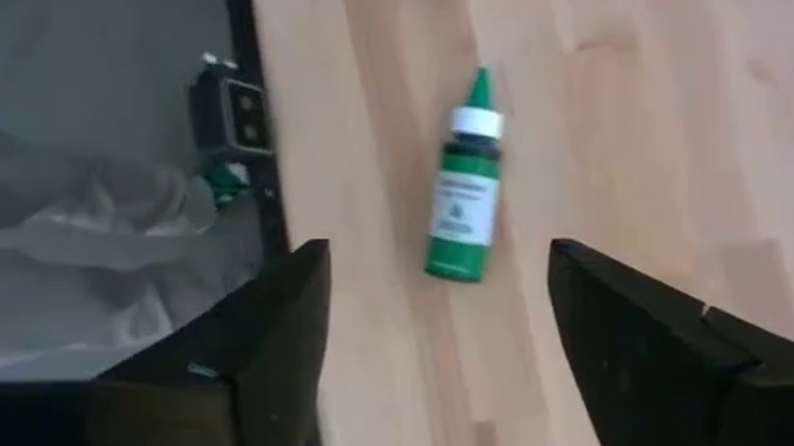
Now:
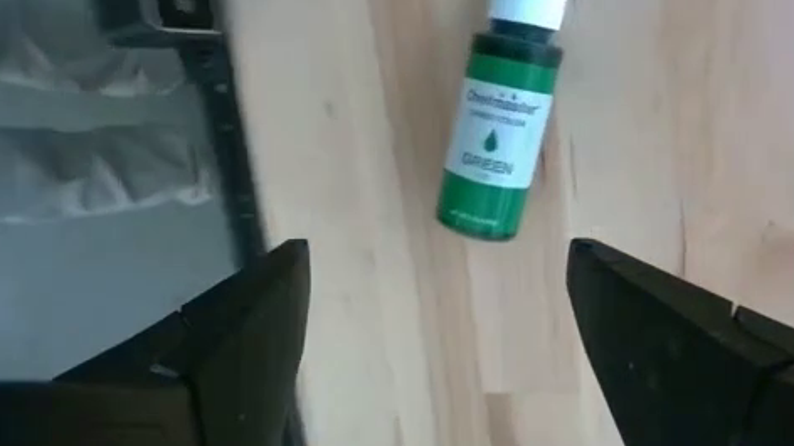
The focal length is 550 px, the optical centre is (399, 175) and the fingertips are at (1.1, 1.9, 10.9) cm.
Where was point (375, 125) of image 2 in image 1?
[379, 211]
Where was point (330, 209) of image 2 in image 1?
[348, 277]
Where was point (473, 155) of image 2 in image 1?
[445, 221]
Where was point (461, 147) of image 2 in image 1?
[437, 218]
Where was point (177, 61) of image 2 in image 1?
[244, 172]
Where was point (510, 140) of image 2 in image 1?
[470, 209]
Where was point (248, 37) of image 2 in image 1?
[290, 155]
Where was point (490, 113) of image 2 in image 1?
[455, 192]
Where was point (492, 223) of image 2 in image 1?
[463, 270]
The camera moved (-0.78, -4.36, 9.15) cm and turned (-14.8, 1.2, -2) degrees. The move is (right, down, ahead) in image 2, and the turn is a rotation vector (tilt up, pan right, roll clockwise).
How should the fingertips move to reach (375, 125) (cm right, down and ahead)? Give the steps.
Same point in image 1: (379, 211)
Lens distortion: small
Corrected for the turn = (379, 211) rotated by (14.8, -1.2, 2) degrees = (368, 67)
Parallax in y = 67 - 125 = -58 px
Pixels from centre = 67 - 175 = -108 px
Depth = (focal length * move down - pixels from centre * move ahead) / parallax = (550 * (-4.36) - (-108) * 9.15) / (-58) = (-2398 - (-988.2)) / (-58) = -1409.8 / (-58) = 24.3 cm
Right of the camera = (x - centre x) * depth / focal length = (375 - 399) * 24.3 / 550 = -1.1 cm
Down from the camera = (y - centre y) * depth / focal length = (125 - 175) * 24.3 / 550 = -2.2 cm
Offset = (right, down, depth) - fingertips = (-1.1, -2.2, 24.3) - (1.1, 1.9, 10.9) = (-2.2, -4.1, 13.4) cm
Would closing now pinch that exact spot? no
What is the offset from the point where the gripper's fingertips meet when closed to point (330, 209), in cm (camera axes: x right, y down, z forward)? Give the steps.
Same point in image 1: (348, 277)
Lens distortion: small
Corrected for the turn = (348, 277) rotated by (14.8, -1.2, 2) degrees = (336, 132)
Parallax in y = 132 - 209 = -77 px
Pixels from centre = 132 - 175 = -43 px
Depth = (focal length * move down - pixels from centre * move ahead) / parallax = (550 * (-4.36) - (-43) * 9.15) / (-77) = (-2398 - (-393.45)) / (-77) = -2004.55 / (-77) = 26.0 cm
Right of the camera = (x - centre x) * depth / focal length = (330 - 399) * 26.0 / 550 = -3.3 cm
Down from the camera = (y - centre y) * depth / focal length = (209 - 175) * 26.0 / 550 = 1.6 cm
Offset = (right, down, depth) - fingertips = (-3.3, 1.6, 26.0) - (1.1, 1.9, 10.9) = (-4.4, -0.3, 15.1) cm
Would closing now pinch that exact spot? no
